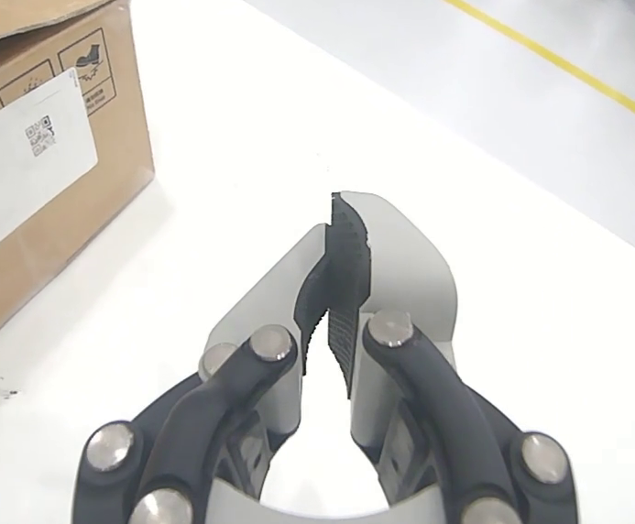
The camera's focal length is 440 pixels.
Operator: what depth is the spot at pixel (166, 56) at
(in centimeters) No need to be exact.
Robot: Approximately 47 centimeters.
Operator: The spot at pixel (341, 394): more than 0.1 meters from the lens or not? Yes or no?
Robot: Yes.
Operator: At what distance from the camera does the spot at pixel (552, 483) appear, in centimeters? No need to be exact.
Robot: Approximately 7 centimeters.
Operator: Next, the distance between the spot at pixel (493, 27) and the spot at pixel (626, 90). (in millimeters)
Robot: Approximately 702 millimeters.
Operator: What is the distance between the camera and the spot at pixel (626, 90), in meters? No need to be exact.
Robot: Approximately 1.90 meters.
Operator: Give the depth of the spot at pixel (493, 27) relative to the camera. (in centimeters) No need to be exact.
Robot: Approximately 192 centimeters.
